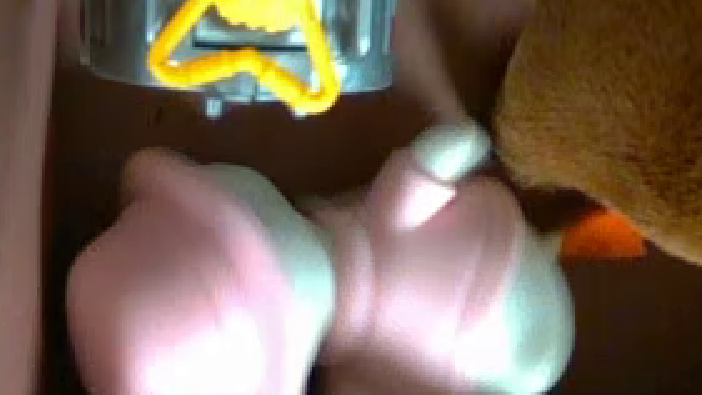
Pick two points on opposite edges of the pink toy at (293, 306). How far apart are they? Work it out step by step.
Actual size ≈ 9.7 cm
Endpoints: (71, 325), (564, 284)
Size in pixels = sqrt((564 - 71)^2 + (325 - 284)^2) = 495 px
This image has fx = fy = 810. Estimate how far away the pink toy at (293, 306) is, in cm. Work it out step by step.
Depth = focal length * actual size / size in pixels = 810 * 9.7 / 495 = 15.9 cm
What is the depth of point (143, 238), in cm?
14.2
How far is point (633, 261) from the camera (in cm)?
21.0
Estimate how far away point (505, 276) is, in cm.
15.9
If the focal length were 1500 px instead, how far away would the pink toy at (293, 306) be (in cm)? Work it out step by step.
Depth = focal length * actual size / size in pixels = 1500 * 9.7 / 495 = 29.4 cm
